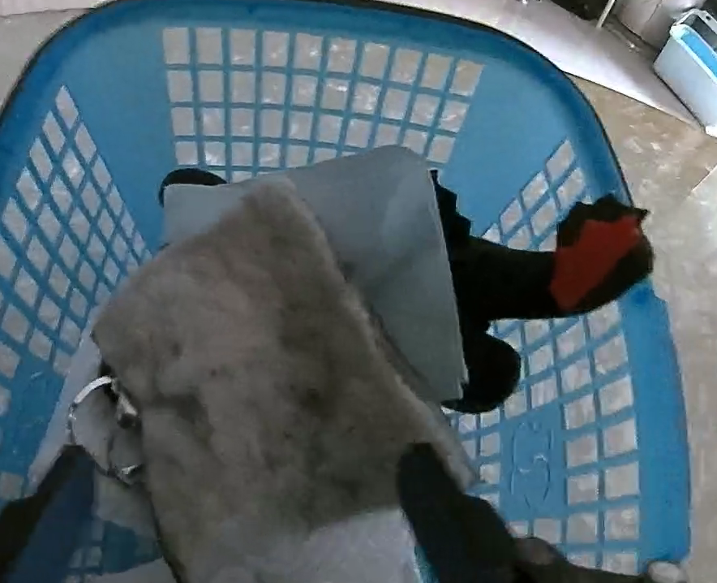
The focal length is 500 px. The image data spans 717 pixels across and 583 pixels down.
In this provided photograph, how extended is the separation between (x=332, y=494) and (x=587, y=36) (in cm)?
164.8

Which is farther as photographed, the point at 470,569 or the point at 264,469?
the point at 264,469

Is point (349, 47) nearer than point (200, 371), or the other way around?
point (200, 371)

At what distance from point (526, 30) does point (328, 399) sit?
4.720ft

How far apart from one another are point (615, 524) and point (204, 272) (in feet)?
0.398

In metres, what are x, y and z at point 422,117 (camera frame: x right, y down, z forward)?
(0.026, -0.065, 0.180)

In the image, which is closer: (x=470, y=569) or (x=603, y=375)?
(x=470, y=569)

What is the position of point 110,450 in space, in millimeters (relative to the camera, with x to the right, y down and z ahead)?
(-58, 38, 103)

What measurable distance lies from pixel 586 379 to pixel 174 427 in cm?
11.2

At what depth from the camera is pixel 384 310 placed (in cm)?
10.9

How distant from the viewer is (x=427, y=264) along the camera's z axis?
109 mm

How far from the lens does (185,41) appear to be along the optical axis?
0.145 m

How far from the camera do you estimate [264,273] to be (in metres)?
0.107

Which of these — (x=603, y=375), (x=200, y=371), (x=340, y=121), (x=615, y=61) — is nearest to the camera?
(x=200, y=371)

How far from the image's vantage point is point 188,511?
9.3 cm

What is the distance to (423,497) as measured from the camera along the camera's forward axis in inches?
3.32

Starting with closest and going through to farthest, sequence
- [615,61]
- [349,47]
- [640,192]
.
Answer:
[349,47] → [640,192] → [615,61]

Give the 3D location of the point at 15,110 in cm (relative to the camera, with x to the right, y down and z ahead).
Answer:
(-8.0, -4.6, 9.4)

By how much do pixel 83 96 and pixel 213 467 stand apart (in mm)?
109

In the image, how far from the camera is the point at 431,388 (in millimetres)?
108

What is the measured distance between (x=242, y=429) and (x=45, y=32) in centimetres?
37.5

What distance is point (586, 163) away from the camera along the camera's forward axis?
14.4cm

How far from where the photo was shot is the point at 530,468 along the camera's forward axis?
14.8 cm
